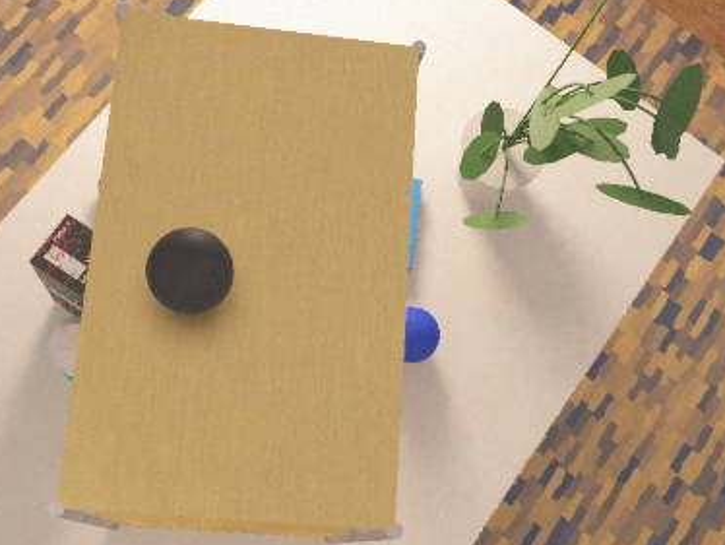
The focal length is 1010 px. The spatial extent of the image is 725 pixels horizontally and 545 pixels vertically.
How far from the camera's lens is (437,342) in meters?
1.295

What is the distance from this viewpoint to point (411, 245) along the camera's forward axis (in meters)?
1.357

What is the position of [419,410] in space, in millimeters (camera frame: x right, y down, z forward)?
(74, 180, 1323)

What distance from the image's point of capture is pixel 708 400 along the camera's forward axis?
2.154 m

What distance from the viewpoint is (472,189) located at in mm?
1367

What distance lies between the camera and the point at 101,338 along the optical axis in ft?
2.689

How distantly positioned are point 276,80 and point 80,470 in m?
0.373

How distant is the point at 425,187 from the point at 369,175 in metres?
0.526

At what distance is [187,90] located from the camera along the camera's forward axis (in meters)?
0.887

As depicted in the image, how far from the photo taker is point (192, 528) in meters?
1.233

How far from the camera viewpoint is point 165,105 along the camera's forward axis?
2.889 feet

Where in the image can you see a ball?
[419,334]

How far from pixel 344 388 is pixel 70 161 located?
2.217ft

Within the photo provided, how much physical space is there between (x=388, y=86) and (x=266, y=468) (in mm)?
356

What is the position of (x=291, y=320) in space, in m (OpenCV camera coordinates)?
(-0.059, 0.041, 0.846)
